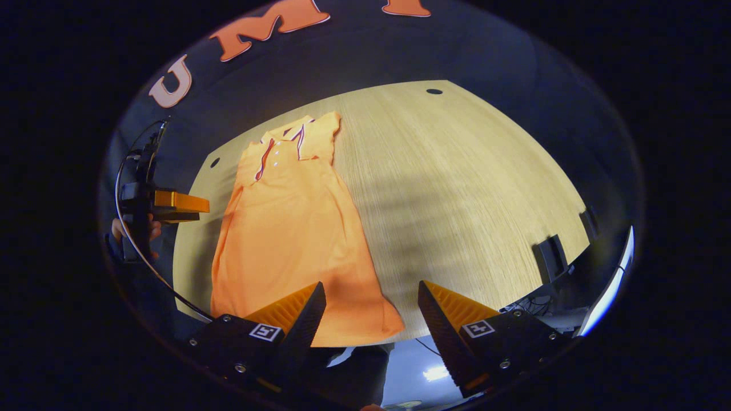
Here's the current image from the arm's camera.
Depth to the spot at <372, 99>, please. A rough figure will do. Use a full sentence.
Along the camera's viewing axis, the spot at <372, 99> is 0.46 metres out.
Let me know the depth of the spot at <435, 90>. A rough figure will do. Use a full sentence.
From the lens, the spot at <435, 90> is about 0.43 metres away.
distance from the spot at <435, 90> to the spot at <481, 104>? A rough figure will do. Use a full sentence.
The straight-line distance between the spot at <435, 90> and the spot at <481, 104> is 0.16 metres.
For this photo, is the spot at <352, 337> or the spot at <481, 104> closer to the camera? Use a full sentence.
From the camera's viewpoint, the closer of the spot at <352, 337> and the spot at <481, 104> is the spot at <352, 337>.
Would you say the spot at <507, 129> sits under 0.13 metres away from the camera? Answer yes or no.
No
Find the distance between the spot at <300, 134> and the camera. A rough figure will do. Use a full sentence.
The spot at <300, 134> is at a depth of 0.40 metres.
